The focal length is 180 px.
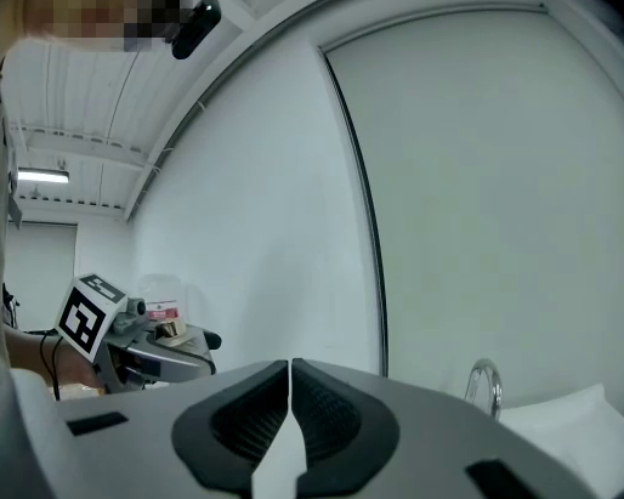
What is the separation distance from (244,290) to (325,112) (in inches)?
28.95

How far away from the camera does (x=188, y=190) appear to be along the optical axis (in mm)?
1045

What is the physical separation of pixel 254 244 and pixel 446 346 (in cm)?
74.0

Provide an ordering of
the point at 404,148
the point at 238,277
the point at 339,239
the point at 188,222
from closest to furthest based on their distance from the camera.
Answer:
the point at 339,239, the point at 404,148, the point at 238,277, the point at 188,222

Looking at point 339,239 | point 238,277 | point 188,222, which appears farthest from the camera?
point 188,222

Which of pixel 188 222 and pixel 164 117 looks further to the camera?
pixel 164 117

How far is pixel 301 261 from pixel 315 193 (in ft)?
0.714

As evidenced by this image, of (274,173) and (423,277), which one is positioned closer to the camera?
(423,277)

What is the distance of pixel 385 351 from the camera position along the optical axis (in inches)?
20.07

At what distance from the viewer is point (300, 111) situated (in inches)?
25.30

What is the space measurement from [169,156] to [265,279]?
1.784 m

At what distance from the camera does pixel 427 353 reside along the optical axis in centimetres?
47.8

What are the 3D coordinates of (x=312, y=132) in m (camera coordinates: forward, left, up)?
(0.604, -0.010, 0.412)

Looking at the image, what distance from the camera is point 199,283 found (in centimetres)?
86.0

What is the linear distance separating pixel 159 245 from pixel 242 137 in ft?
3.902

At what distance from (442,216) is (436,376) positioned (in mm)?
497

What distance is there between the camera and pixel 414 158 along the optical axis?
1.881 ft

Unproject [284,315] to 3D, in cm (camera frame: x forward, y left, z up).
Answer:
(57.7, 8.8, -21.8)

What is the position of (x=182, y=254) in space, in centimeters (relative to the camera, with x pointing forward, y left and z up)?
(100.0, 82.0, -1.5)

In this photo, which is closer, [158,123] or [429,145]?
[429,145]

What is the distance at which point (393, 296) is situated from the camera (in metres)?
0.554

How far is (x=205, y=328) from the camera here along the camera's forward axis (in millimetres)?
800

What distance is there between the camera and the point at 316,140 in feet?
1.948
